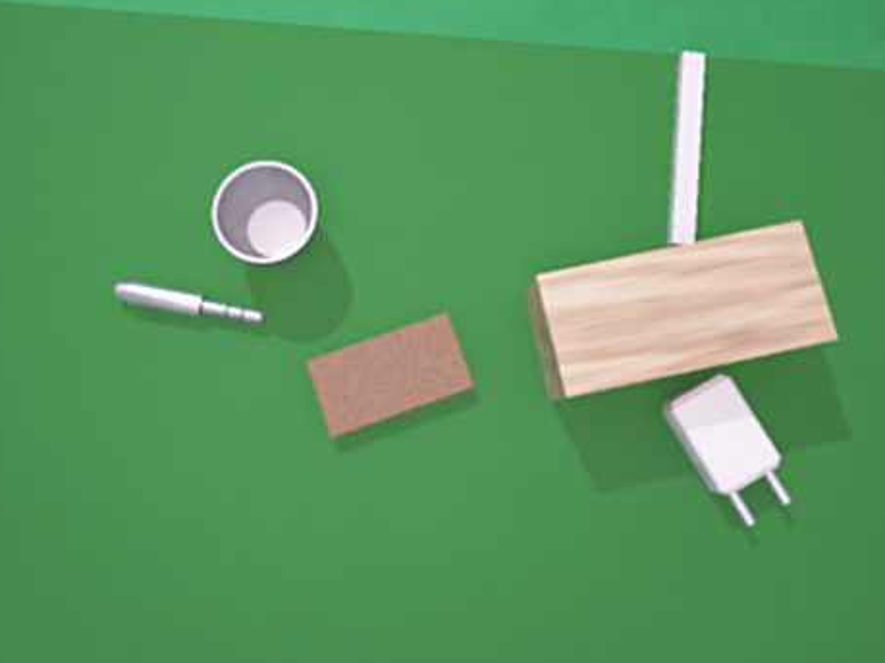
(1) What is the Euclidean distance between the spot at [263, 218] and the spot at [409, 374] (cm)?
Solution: around 10.6 centimeters
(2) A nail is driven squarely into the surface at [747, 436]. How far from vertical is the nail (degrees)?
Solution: around 1°
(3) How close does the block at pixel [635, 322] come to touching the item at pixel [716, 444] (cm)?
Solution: around 0.4 centimeters
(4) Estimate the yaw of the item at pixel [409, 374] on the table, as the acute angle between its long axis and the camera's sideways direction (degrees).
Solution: around 20°
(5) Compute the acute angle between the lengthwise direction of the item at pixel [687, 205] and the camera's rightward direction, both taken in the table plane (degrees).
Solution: around 83°
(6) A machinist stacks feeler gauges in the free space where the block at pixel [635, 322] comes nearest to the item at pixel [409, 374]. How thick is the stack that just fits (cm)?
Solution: around 3.4 centimeters
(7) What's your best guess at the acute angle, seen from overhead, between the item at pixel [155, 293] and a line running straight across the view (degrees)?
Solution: around 11°
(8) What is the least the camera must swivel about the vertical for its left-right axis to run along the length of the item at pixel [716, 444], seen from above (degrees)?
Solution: around 61°
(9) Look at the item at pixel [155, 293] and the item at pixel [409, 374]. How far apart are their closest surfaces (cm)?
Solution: around 2.9 centimeters
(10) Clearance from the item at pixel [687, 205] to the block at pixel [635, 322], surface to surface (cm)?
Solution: around 0.4 centimeters
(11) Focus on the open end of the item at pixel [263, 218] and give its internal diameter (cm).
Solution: around 4.4 centimeters
